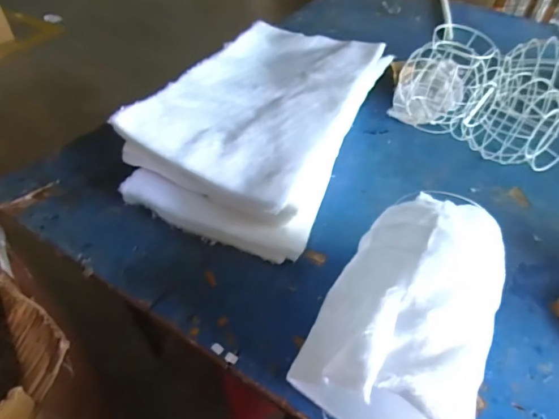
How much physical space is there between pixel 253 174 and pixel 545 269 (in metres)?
0.392

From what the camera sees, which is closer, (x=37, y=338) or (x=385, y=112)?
(x=37, y=338)

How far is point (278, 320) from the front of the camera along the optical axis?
17.33 inches

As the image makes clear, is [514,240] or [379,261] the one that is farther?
[514,240]

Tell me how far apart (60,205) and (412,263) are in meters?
0.476

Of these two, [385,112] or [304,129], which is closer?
[304,129]

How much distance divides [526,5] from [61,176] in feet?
5.526

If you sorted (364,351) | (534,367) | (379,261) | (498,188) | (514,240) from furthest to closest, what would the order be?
(498,188), (514,240), (534,367), (379,261), (364,351)

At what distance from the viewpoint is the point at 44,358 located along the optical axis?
44.6cm

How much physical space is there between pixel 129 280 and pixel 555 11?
5.692ft

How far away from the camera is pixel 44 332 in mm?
445

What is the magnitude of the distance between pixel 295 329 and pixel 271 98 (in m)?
0.350

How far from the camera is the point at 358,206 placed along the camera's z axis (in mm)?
567

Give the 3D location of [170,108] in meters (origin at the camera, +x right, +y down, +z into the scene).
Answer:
(-0.154, -0.142, 0.550)

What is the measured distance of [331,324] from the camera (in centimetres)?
37.4

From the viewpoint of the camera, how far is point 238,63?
663mm

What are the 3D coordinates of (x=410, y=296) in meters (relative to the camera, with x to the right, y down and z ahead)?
(0.111, 0.074, 0.330)

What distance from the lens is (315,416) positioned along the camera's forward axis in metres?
0.375

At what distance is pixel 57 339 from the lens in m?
0.433

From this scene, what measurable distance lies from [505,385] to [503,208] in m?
0.274

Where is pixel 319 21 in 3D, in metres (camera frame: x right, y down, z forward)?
(0.104, -0.492, 1.019)

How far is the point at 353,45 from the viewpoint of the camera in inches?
26.92

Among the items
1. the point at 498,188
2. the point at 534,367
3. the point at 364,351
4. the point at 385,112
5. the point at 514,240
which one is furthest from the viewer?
the point at 385,112
